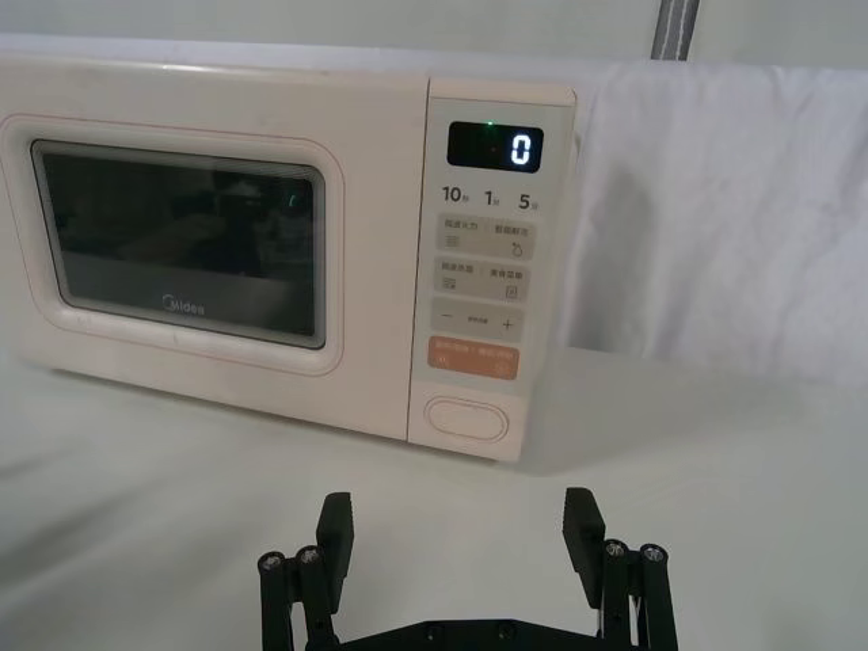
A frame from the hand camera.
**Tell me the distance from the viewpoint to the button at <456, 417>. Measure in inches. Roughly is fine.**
About 14 in

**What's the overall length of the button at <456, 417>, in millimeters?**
About 57 mm

